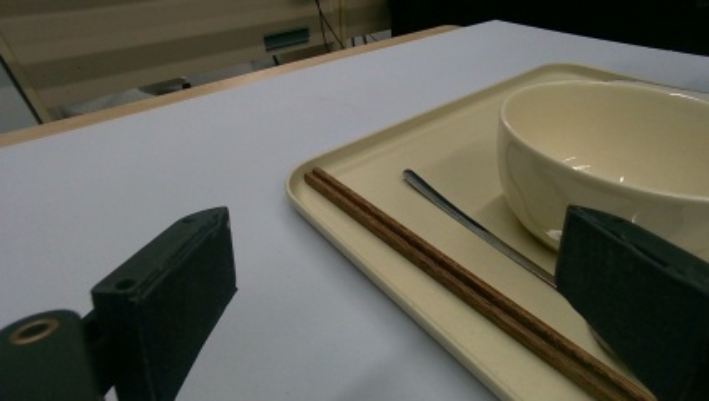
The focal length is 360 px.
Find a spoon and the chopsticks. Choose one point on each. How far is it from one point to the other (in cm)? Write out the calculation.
Spoon: pixel (475, 228), depth ≈ 21.0 cm
Chopsticks: pixel (435, 269), depth ≈ 17.9 cm
Offset across the image ≈ 3.5 cm
Depth offset = 21.0 - 17.9 = 3.1 cm
Straight-line distance = √(offset across the image² + depth offset²) = √(3.5² + 3.1²) = 4.7 cm
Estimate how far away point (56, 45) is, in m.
1.059
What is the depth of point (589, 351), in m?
0.149
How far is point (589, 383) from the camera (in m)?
0.134
